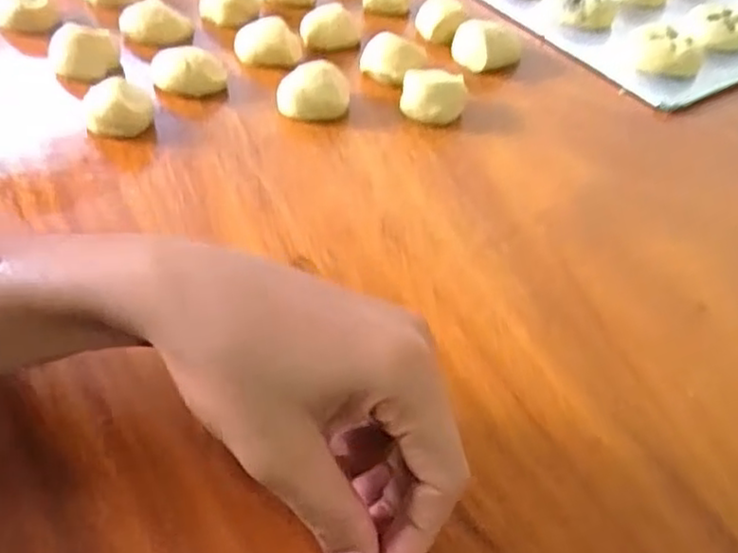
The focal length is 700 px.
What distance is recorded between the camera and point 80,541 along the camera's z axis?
25.7cm

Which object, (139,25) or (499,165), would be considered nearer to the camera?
(499,165)

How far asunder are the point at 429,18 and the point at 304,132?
0.164m

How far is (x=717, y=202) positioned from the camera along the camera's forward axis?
0.423 m

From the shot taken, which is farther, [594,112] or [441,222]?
[594,112]

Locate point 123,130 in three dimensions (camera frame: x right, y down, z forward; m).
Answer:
(-0.150, -0.090, 0.426)

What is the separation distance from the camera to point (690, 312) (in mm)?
354

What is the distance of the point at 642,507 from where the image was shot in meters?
0.285

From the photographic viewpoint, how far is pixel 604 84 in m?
0.514

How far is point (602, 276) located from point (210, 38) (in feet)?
1.162

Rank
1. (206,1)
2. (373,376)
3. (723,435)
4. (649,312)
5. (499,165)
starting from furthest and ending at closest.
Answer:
(206,1), (499,165), (649,312), (723,435), (373,376)

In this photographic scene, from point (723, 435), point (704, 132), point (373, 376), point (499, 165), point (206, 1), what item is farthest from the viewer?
point (206, 1)

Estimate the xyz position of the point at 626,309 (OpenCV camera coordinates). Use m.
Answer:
(0.130, 0.016, 0.351)

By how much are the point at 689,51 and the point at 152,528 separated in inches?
18.88

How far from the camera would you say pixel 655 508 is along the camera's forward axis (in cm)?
28.5

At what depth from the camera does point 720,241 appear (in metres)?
0.397

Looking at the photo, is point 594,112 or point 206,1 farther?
point 206,1

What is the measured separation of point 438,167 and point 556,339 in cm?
14.6

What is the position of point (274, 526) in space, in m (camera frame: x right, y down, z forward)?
(-0.036, 0.096, 0.268)

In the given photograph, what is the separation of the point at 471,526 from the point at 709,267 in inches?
8.21

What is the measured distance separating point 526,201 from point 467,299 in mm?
86

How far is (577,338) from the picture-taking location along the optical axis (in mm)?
336

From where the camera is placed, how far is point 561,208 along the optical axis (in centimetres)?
39.9
